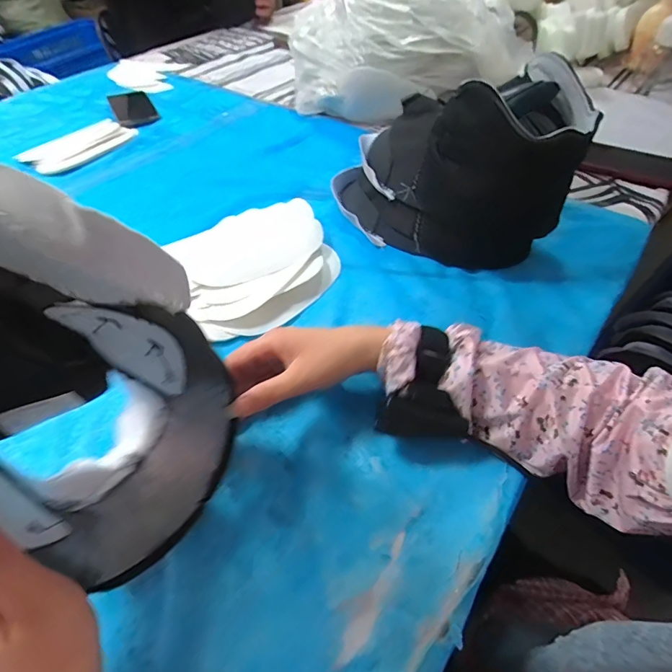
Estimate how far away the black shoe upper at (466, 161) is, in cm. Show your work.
Edge pixels: (333, 178), (573, 178)
Actual size across the view ≈ 27.6 cm
Size in the image = 573 − 333 = 240 px
Focal length ≈ 410 px
Depth = focal length × actual size ÷ size in the image = 410 × 27.6 ÷ 240 = 47.1 cm
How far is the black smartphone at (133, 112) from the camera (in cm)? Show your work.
Edge pixels: (107, 97), (159, 119)
Actual size across the view ≈ 11.0 cm
Size in the image = √((159 − 107)² + (119 − 97)²) = 56 px
Depth = focal length × actual size ÷ size in the image = 410 × 11.0 ÷ 56 = 80.5 cm
